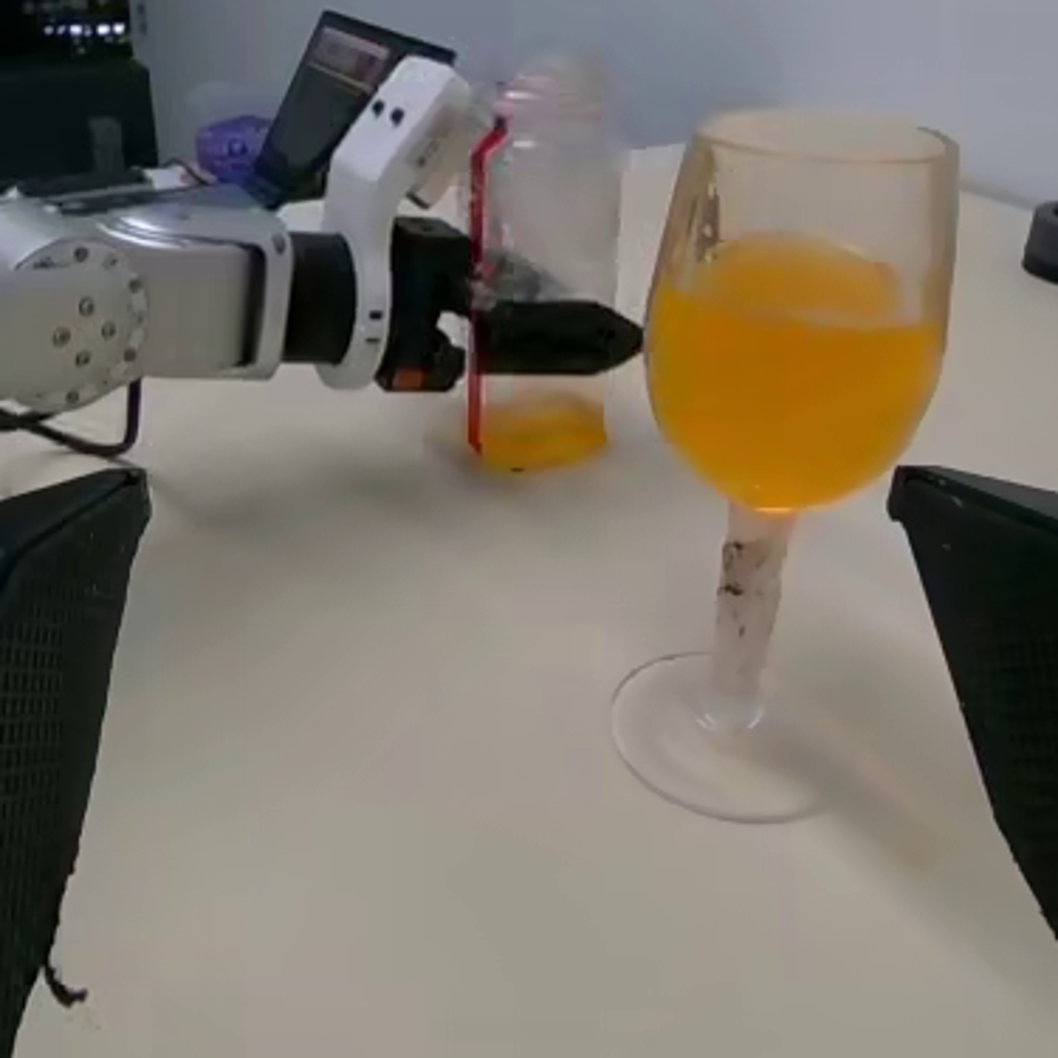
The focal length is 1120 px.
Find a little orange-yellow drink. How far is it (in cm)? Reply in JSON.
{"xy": [791, 362], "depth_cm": 23.7}
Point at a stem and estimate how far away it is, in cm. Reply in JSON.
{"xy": [757, 537], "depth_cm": 27.5}
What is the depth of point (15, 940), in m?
0.07
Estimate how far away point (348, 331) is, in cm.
40.0
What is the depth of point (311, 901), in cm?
26.9
